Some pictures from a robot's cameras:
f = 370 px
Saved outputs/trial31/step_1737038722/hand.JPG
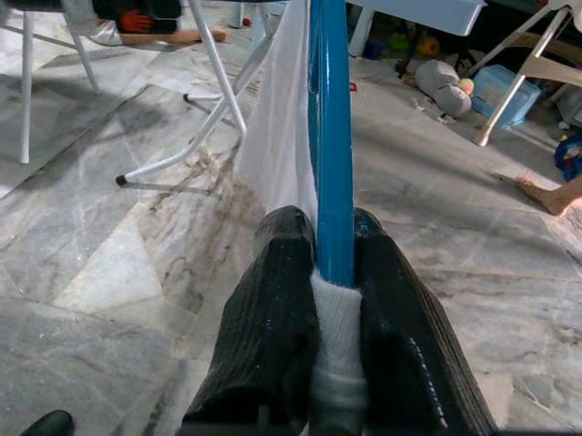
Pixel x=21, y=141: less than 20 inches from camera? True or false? false
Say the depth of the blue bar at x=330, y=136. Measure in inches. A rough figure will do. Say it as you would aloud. three inches
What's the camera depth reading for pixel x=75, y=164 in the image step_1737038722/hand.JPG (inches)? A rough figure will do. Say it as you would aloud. forty-four inches
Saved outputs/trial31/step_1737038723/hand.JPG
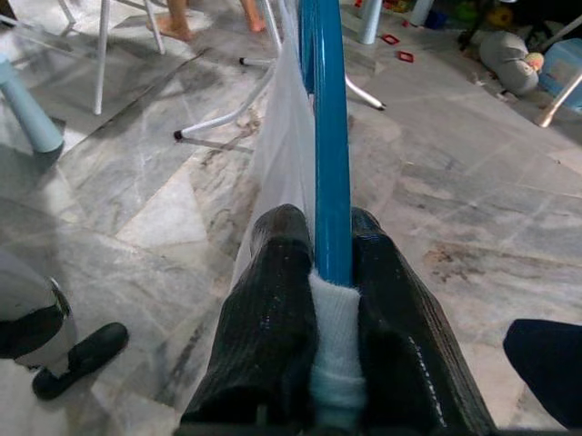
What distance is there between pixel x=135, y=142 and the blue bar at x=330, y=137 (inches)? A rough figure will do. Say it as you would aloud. forty-eight inches
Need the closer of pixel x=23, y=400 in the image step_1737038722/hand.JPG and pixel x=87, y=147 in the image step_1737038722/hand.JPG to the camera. pixel x=23, y=400 in the image step_1737038722/hand.JPG
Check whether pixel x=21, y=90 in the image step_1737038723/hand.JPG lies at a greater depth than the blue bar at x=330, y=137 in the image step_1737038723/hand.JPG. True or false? true
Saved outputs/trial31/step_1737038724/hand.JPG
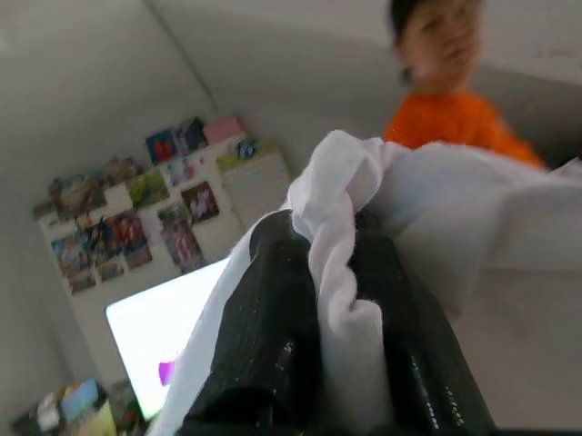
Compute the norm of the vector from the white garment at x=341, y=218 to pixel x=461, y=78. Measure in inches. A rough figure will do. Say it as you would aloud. forty-two inches
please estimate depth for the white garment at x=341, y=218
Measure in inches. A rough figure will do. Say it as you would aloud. three inches
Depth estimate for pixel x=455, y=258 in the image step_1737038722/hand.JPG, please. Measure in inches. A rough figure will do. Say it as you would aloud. forty-seven inches
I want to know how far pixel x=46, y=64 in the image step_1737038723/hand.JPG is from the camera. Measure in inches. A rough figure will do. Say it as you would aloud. fifty-two inches
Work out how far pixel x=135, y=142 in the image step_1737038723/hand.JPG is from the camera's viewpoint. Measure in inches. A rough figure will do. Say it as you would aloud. forty-six inches
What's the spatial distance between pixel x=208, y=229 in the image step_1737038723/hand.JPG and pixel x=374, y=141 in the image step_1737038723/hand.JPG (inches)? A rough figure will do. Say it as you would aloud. twenty-seven inches
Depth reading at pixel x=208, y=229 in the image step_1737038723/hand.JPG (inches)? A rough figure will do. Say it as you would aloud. forty-one inches
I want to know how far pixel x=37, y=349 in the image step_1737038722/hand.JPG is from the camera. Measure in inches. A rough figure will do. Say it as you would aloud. thirty-one inches
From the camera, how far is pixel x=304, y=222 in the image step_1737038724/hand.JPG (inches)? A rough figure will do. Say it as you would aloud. three inches
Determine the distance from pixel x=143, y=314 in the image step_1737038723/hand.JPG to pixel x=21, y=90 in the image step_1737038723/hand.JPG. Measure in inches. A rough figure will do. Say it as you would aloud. twenty-seven inches
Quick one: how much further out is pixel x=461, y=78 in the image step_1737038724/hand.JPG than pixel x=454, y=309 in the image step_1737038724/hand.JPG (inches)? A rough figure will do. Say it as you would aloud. thirty-five inches
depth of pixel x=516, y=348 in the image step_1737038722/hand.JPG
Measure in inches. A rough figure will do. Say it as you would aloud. forty inches
